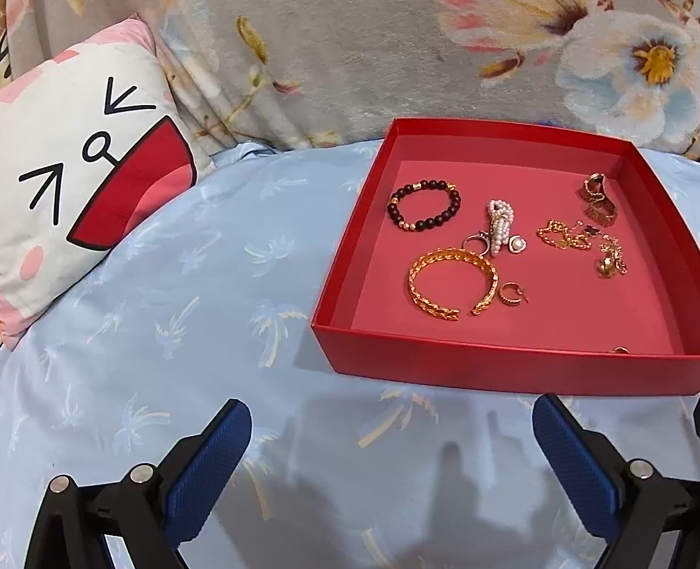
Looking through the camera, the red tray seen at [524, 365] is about 141 mm away.
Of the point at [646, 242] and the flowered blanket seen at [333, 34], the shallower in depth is the point at [646, 242].
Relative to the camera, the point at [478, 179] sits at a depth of 295 mm.
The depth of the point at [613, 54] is 235 mm.
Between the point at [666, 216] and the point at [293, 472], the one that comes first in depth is the point at [293, 472].
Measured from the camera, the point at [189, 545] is 126 mm away.
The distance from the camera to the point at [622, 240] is 218 mm.
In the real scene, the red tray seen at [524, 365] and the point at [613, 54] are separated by 377 mm, point to point.
